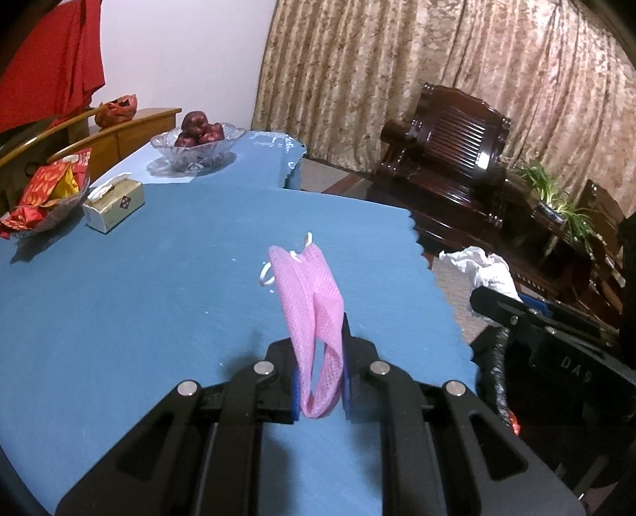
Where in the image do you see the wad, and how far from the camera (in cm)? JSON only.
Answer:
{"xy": [481, 267], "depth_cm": 14.9}

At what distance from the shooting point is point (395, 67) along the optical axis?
1502mm

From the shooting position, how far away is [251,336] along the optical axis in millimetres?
260

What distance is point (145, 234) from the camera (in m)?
0.355

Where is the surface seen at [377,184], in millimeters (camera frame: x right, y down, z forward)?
(328, -408, 1298)

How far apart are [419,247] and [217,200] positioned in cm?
40.2

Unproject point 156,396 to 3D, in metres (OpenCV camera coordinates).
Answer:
(-0.163, 0.138, 0.181)

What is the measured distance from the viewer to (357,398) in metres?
0.068

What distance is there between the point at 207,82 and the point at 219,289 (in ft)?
6.745

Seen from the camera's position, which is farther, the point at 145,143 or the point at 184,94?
the point at 184,94

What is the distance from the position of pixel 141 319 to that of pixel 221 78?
2.203m

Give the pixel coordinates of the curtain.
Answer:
(440, 57)

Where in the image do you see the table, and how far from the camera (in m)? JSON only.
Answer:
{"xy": [118, 299], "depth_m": 0.250}

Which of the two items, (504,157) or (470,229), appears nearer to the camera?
(470,229)

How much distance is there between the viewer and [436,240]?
4.173ft

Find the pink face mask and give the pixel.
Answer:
(309, 295)

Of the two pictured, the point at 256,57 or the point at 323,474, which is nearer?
the point at 323,474

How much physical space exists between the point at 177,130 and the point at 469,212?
4.400 feet

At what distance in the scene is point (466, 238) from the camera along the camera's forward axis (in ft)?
3.869

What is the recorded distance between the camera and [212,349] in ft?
0.780

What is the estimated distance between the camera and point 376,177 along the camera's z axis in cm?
129.1
